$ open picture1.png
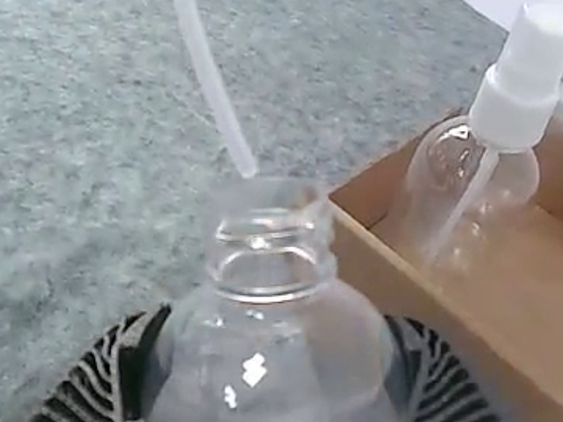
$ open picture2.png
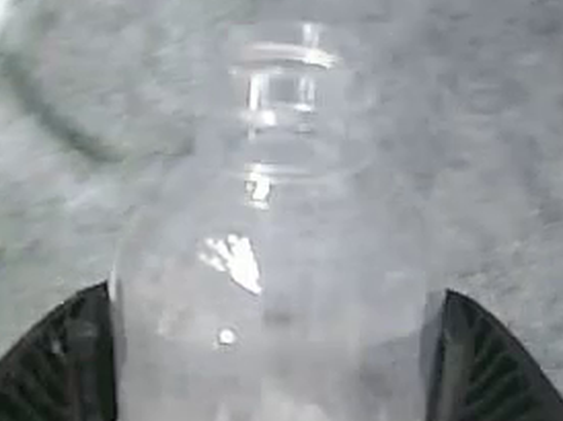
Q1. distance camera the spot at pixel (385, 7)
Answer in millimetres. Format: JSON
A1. {"estimate_mm": 193}

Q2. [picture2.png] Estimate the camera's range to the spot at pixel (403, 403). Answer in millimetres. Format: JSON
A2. {"estimate_mm": 130}

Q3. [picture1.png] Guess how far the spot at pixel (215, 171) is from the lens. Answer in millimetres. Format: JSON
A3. {"estimate_mm": 322}

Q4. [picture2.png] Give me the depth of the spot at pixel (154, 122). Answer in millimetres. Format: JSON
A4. {"estimate_mm": 200}

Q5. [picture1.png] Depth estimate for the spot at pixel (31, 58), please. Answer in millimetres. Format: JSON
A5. {"estimate_mm": 352}

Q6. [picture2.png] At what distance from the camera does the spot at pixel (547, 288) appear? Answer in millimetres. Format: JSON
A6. {"estimate_mm": 219}

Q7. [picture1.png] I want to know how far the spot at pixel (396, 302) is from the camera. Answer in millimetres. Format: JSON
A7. {"estimate_mm": 253}

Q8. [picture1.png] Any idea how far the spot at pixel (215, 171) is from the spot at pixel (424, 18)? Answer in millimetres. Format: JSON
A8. {"estimate_mm": 219}

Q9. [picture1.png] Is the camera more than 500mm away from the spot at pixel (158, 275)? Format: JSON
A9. {"estimate": false}

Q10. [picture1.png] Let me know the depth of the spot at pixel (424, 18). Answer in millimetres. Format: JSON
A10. {"estimate_mm": 465}

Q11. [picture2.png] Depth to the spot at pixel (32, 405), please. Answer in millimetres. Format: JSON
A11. {"estimate_mm": 108}

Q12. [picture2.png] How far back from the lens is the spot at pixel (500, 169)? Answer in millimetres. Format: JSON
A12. {"estimate_mm": 207}

